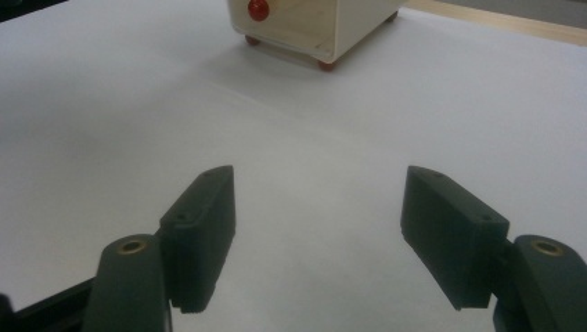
does the cabinet at pixel <319, 24> sit further than 10 centimetres away from the lens
Yes or no?
Yes
Now find how far pixel <582, 168> is from the cabinet at pixel <319, 24>. I need it in centimeters. A rough figure will do. Spell it out.
Twenty-one centimetres
From the camera, how far is pixel <273, 190> in centimeters? A rough figure will do. Spell it out.
Nineteen centimetres
